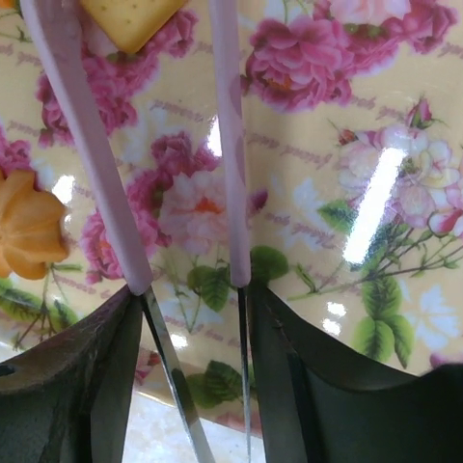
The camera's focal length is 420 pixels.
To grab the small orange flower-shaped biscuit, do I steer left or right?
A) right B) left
B
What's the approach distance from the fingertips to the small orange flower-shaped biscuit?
0.7 inches.
